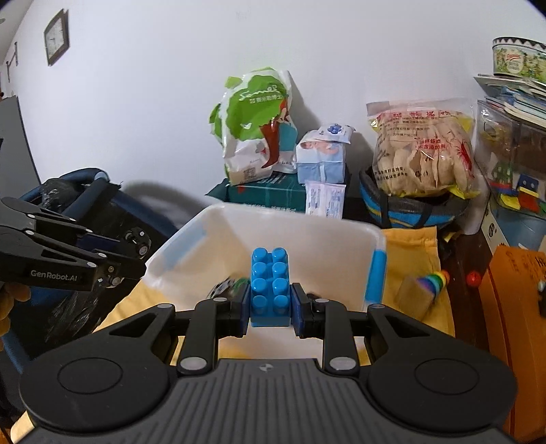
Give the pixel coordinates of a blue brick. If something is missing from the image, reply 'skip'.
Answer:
(270, 287)
